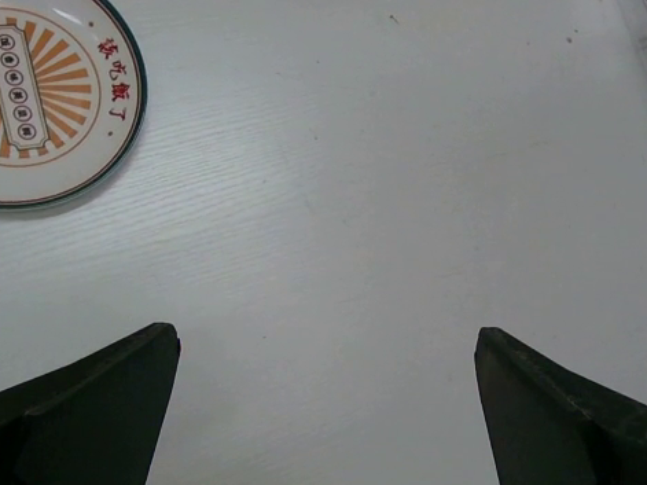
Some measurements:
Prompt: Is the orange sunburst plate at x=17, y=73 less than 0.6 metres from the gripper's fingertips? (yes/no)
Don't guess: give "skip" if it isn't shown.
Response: yes

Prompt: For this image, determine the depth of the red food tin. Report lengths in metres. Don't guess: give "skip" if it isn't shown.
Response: skip

